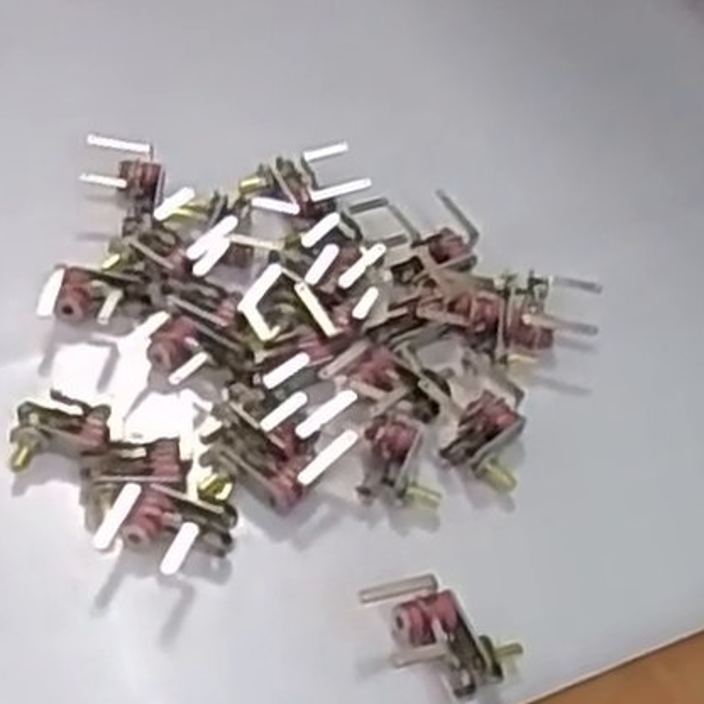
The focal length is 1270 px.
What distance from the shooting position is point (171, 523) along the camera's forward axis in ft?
1.340

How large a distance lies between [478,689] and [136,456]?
13.5cm

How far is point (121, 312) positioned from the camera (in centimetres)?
47.6

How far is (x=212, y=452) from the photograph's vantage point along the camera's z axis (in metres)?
0.443

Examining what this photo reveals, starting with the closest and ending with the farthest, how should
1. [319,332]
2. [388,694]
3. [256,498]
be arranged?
1. [388,694]
2. [256,498]
3. [319,332]

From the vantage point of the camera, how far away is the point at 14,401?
0.442 metres

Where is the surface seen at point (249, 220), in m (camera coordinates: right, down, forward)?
(-0.042, -0.053, 0.515)

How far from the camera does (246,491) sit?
1.409 ft

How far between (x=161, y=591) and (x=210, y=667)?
0.032 m

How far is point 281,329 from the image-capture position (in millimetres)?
480

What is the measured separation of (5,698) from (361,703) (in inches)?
4.29

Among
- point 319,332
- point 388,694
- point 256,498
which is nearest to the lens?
point 388,694

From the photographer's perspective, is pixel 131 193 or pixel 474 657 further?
pixel 131 193

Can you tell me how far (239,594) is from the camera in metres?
0.410

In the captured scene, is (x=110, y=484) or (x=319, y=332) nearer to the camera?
(x=110, y=484)

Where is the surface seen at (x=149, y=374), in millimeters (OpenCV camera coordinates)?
(-74, 8, 463)

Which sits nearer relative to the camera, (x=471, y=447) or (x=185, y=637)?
(x=185, y=637)

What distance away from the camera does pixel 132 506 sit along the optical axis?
1.348 feet

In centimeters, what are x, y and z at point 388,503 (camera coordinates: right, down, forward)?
(1.2, 5.3, 44.1)

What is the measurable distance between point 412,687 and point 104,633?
0.098 metres

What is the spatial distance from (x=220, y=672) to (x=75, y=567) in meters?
0.061

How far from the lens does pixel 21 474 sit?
427 millimetres

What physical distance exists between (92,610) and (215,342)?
0.371 feet
